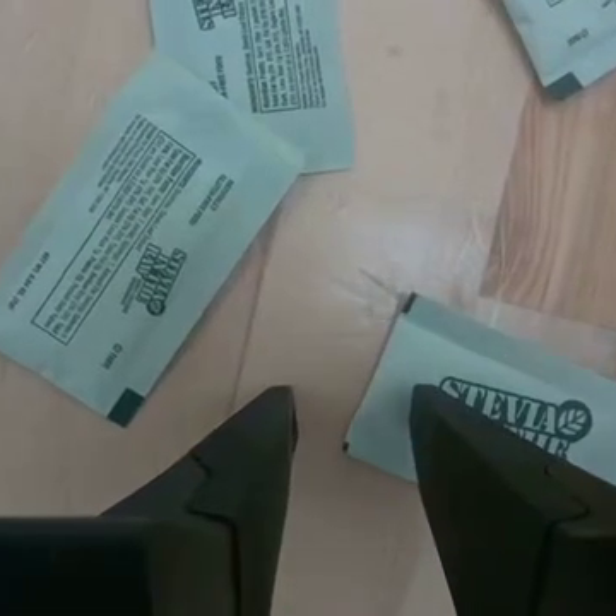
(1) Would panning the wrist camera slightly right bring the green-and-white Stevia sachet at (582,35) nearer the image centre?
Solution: yes
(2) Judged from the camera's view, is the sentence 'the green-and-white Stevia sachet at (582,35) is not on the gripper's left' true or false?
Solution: true
